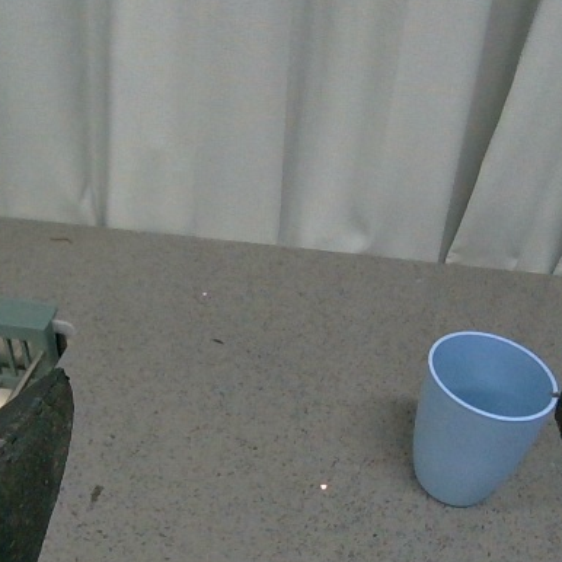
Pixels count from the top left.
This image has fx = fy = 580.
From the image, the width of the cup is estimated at 71mm.
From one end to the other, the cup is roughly 116mm.
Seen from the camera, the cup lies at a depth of 405mm.
